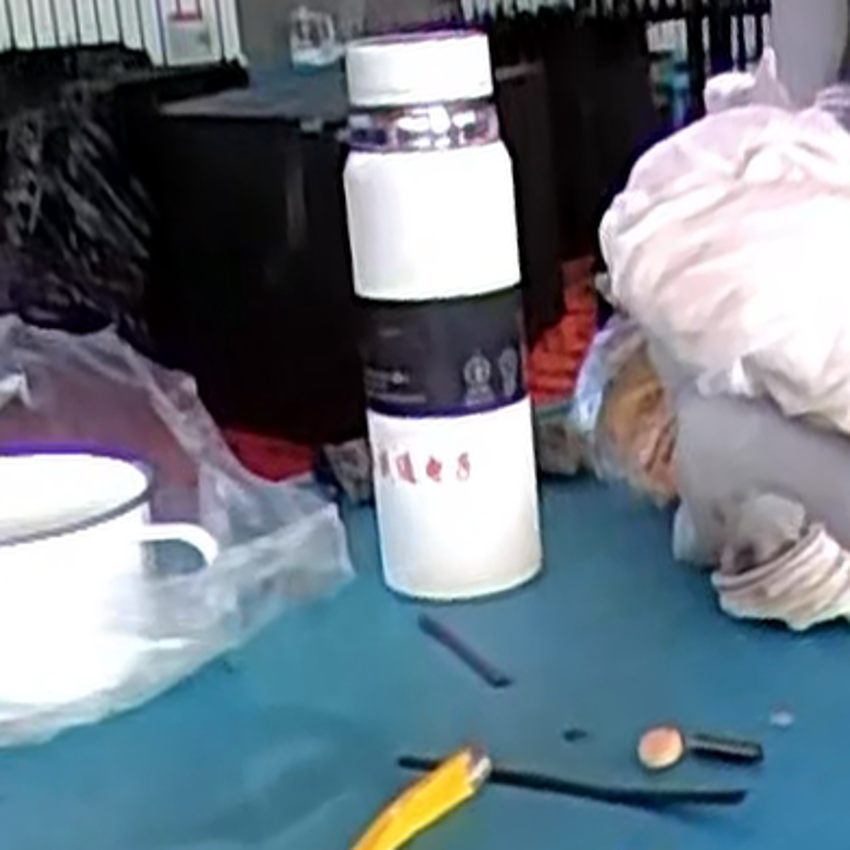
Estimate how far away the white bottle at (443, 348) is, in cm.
86.3
